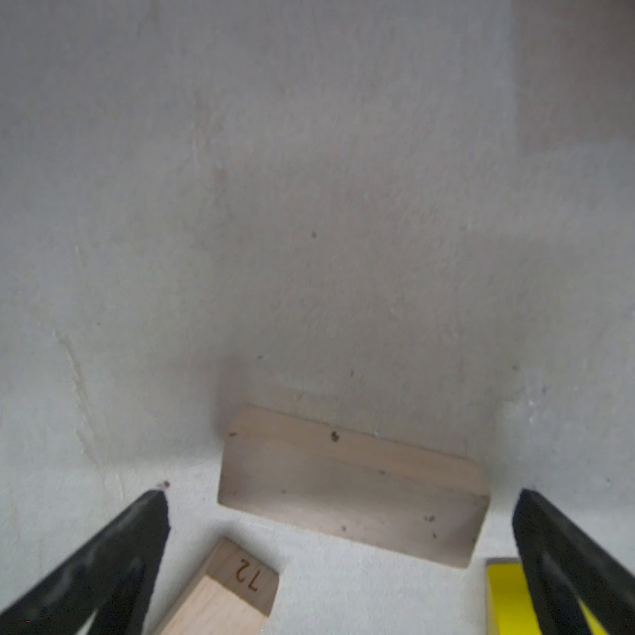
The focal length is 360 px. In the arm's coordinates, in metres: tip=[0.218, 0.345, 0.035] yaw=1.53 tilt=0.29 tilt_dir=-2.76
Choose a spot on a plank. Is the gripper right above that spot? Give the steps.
Plank: at (352, 487)
Spot straight below the gripper: (341, 496)
Gap right in the picture ≈ 0.003 m
Gap up in the picture ≈ 0.003 m
Picture right, in the arm's axes = (cos(yaw), sin(yaw)) = (cos(1.53), sin(1.53)) = (0.041, 0.999)
Picture up, in the arm's axes = (-sin(yaw), cos(yaw)) = (-0.999, 0.041)
Move = gap right × picture right + gap up × picture up = 0.003 × (0.041, 0.999) + 0.003 × (-0.999, 0.041) = (-0.003, 0.003) m
Goal = tip + move = (0.218, 0.345) + (-0.003, 0.003) = (0.215, 0.348) m
Length of the move = √((-0.003)² + 0.003²) = 0.004 m
Lined up (within 0.02 m)? 0.004 < 0.02, so yes
